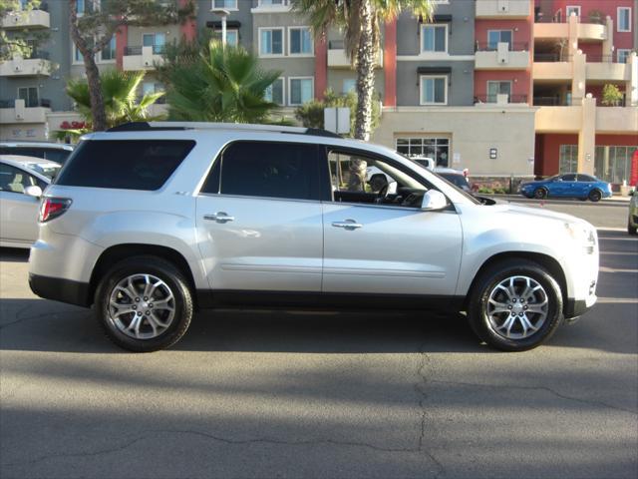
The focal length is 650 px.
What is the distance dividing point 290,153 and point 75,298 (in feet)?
7.86

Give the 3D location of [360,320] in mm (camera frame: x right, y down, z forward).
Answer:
(457, 897, 7219)

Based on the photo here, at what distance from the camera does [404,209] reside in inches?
236

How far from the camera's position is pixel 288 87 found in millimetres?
41781

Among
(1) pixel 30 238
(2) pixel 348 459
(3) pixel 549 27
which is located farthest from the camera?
(3) pixel 549 27

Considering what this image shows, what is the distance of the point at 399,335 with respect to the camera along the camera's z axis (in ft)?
21.9

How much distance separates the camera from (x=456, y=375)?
5516mm

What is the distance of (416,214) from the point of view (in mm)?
5957

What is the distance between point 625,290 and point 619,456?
593cm

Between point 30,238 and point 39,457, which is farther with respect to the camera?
point 30,238

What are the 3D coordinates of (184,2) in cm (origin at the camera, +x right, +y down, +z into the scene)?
(-851, -1503, 4150)

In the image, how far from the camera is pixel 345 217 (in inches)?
233

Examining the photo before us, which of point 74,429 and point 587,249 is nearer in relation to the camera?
point 74,429

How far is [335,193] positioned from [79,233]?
2.42m

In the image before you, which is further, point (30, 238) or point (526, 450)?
point (30, 238)

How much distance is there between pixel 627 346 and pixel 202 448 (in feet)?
14.5

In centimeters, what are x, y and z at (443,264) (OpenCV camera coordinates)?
(113, 23, 595)

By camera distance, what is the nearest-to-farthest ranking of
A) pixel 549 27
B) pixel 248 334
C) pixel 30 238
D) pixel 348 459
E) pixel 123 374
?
pixel 348 459, pixel 123 374, pixel 248 334, pixel 30 238, pixel 549 27

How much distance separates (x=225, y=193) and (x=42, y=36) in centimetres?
2340

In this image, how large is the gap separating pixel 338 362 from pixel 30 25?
44.2 metres

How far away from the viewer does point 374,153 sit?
616cm

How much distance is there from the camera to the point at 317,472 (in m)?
3.80

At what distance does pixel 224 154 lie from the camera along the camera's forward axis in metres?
6.10
